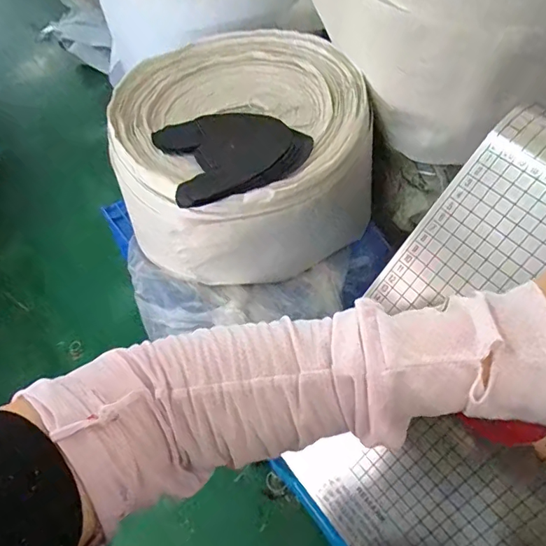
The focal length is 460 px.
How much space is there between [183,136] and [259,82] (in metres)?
0.16

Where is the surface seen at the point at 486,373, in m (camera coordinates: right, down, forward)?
(0.112, 0.052, 0.239)

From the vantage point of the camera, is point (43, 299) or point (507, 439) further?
point (43, 299)

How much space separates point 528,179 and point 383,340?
157mm

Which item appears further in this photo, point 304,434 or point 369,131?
point 369,131

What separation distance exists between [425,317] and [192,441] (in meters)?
0.16

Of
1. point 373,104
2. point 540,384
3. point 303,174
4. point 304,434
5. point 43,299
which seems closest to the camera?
point 540,384

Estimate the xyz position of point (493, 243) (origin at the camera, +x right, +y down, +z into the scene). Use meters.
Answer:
(0.155, -0.021, 0.321)

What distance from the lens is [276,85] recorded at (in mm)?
764

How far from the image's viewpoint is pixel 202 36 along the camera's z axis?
819 mm

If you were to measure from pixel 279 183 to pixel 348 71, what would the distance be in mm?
258

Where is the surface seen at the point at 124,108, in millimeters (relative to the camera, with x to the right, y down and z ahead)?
(-243, -269, 748)

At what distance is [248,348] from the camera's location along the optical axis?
0.28m

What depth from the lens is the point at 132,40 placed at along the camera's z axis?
106.3 cm

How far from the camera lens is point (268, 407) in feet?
0.88

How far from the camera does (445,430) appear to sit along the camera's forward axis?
0.34m

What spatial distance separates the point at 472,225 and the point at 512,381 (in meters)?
0.13

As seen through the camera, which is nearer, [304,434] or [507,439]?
[304,434]

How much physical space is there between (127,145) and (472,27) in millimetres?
490

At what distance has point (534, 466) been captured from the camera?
0.30 m

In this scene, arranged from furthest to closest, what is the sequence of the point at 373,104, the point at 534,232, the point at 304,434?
the point at 373,104 → the point at 534,232 → the point at 304,434

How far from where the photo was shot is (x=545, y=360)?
23.1 centimetres

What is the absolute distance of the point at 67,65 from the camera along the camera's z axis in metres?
1.97
